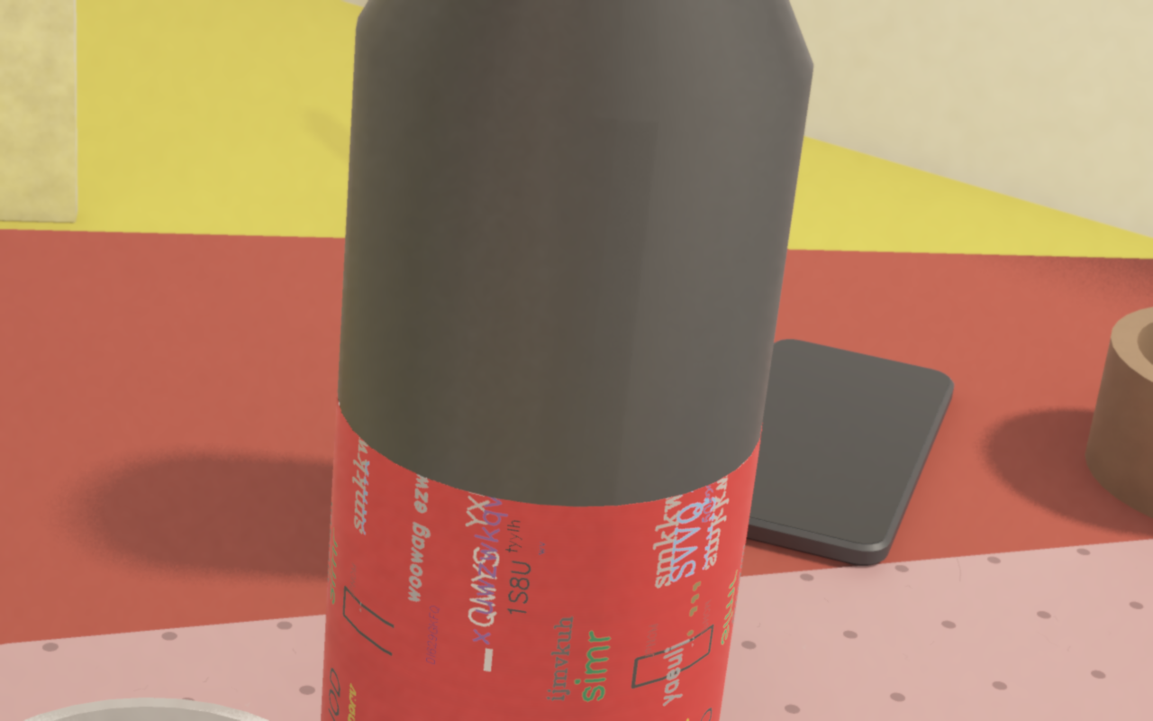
> Which is further off, the point at (711, 547) or the phone seen at (841, 450)?
The phone seen at (841, 450), I'd say.
> Does the gap between the lens and the point at (274, 247) exceed 60 in?
nope
> Depth of the point at (476, 198) from the viewer?
Depth: 15.1 in.
> Give me the direct distance from the point at (859, 554) to the phone seen at (841, 450).
Roughly 2.6 in in a straight line.
> Say the depth of the point at (866, 399).
The camera is 31.5 in from the point at (866, 399).
